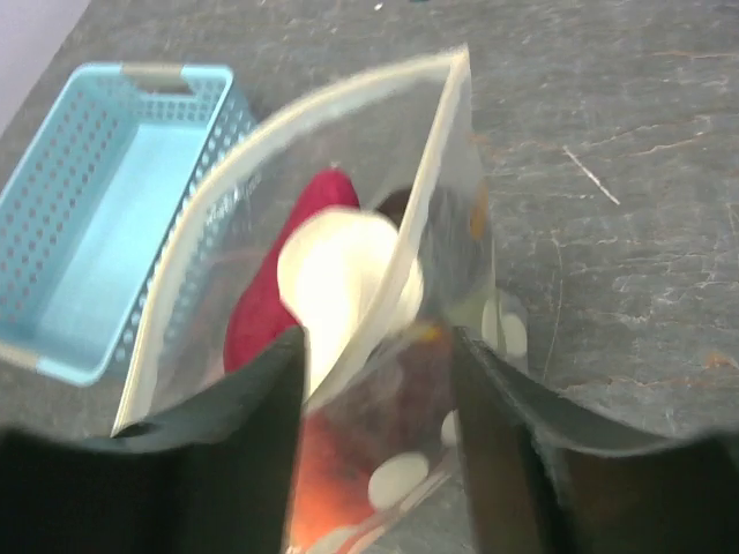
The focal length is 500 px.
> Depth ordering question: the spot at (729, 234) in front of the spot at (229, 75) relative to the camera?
Yes.
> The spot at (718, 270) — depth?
345mm.
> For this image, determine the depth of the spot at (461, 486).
347mm.
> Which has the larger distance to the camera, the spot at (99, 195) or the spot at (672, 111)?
The spot at (99, 195).
